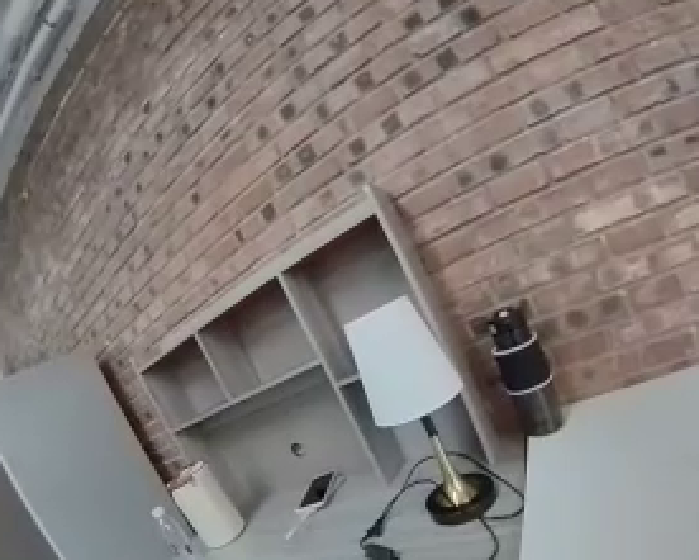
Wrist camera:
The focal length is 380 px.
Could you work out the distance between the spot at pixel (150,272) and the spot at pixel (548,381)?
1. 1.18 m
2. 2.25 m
1
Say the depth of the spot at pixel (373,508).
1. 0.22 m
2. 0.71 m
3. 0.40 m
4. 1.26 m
2
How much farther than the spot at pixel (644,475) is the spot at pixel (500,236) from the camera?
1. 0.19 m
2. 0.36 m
2
